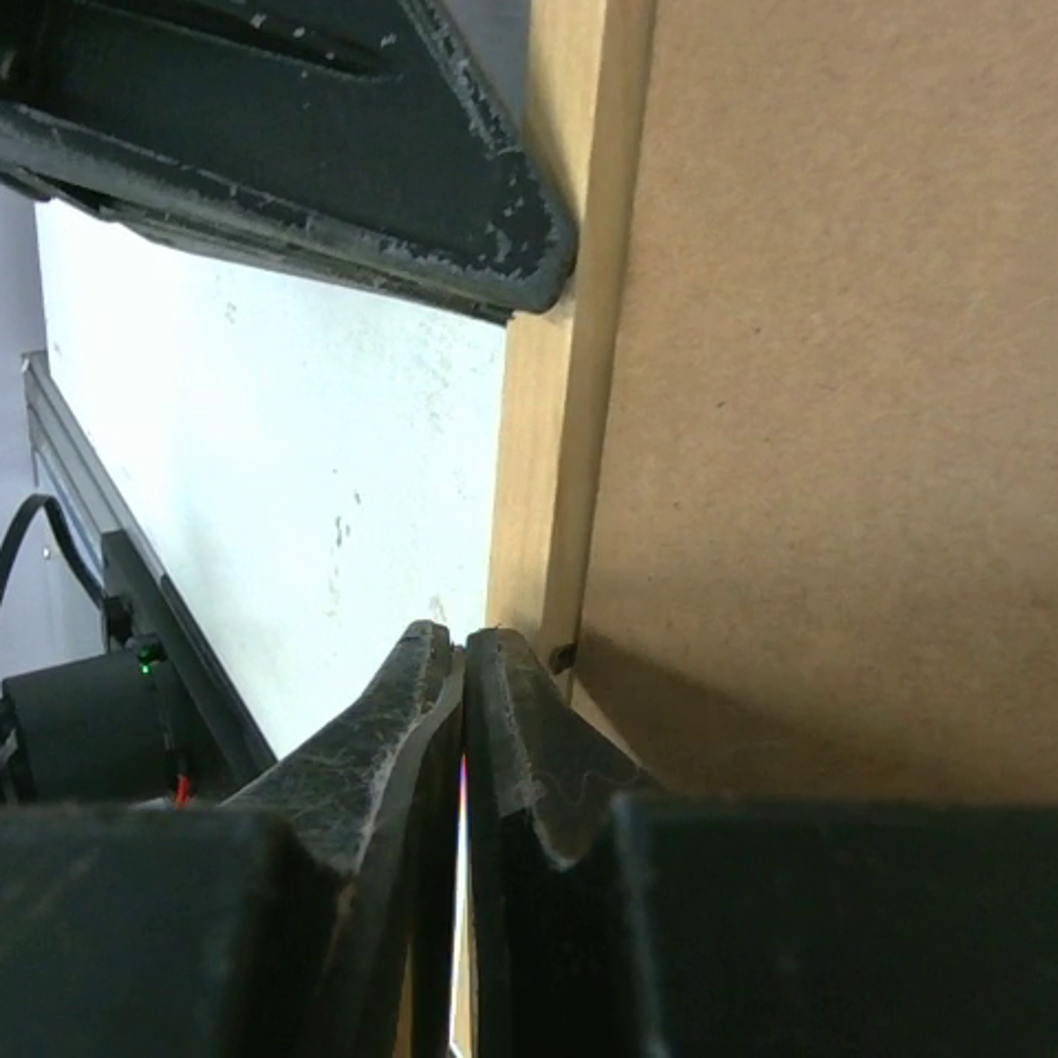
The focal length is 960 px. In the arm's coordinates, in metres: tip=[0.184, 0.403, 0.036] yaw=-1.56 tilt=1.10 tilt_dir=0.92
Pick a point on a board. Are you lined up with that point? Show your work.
Board: at (988, 486)
Going straight down, the gripper lands at: (575, 615)
Offset right in the picture ≈ 0.065 m
Offset up in the picture ≈ 0.036 m
Picture right, in the arm's axes = (cos(yaw), sin(yaw)) = (cos(-1.56), sin(-1.56)) = (0.011, -1.000)
Picture up, in the arm's axes = (-sin(yaw), cos(yaw)) = (1.000, 0.011)
Move = offset right × picture right + offset up × picture up = 0.065 × (0.011, -1.000) + 0.036 × (1.000, 0.011) = (0.037, -0.065) m
Goal = tip + move = (0.184, 0.403) + (0.037, -0.065) = (0.221, 0.338) m
Distance to move = √(0.037² + (-0.065)²) = 0.075 m
Lined up (within 0.02 m)? 0.075 ≥ 0.02, so no
